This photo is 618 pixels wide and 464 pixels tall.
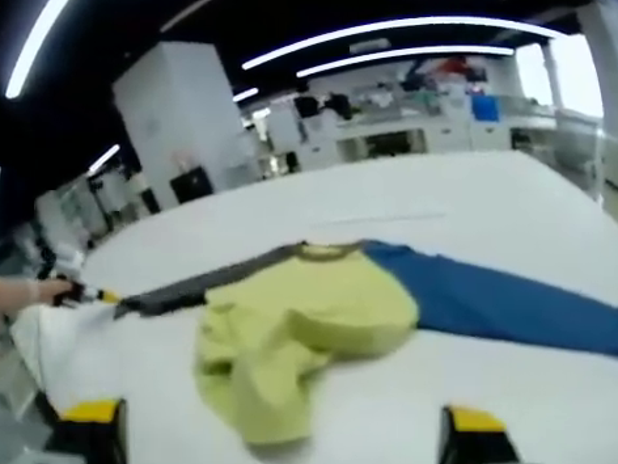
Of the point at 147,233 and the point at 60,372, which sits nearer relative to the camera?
the point at 60,372

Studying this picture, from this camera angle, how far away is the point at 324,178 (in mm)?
1029

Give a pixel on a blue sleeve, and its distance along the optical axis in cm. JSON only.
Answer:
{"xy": [513, 307], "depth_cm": 25.2}

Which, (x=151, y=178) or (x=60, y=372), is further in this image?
(x=151, y=178)

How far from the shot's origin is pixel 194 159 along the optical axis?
2.74 metres

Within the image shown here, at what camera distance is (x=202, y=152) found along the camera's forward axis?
8.875 feet

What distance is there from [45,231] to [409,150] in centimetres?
639.1

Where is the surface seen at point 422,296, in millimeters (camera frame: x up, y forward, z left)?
(-76, 318, -144)

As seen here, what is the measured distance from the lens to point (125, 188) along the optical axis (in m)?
4.43

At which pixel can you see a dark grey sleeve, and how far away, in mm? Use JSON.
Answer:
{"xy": [194, 291], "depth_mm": 478}

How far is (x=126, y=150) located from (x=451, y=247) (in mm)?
3916

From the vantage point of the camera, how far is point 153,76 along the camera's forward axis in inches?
95.40

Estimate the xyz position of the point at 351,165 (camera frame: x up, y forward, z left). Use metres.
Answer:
(0.280, 1.124, -0.180)

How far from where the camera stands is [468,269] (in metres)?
0.34

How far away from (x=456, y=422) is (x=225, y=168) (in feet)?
10.47

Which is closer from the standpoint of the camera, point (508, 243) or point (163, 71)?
point (508, 243)

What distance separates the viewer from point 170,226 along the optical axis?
111.7 cm

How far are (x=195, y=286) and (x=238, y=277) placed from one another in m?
0.10

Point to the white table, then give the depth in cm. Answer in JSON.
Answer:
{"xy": [475, 214], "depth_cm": 48.3}

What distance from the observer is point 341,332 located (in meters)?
0.26
